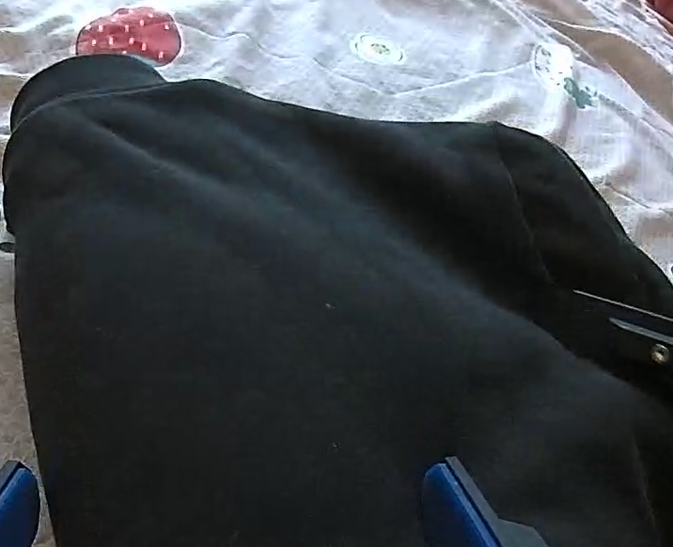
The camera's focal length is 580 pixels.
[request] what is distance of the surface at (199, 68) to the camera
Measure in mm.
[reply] Roughly 279 mm from the viewpoint.
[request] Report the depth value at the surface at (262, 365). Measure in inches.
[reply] It's roughly 4.7 in from the lens.
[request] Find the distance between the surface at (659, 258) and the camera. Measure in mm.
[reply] The camera is 286 mm from the surface at (659, 258).
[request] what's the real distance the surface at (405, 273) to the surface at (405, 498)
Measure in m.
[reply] That's roughly 0.063 m.
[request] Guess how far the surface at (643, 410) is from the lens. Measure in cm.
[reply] Close to 14.8 cm.
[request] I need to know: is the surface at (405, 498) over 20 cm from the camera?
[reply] no
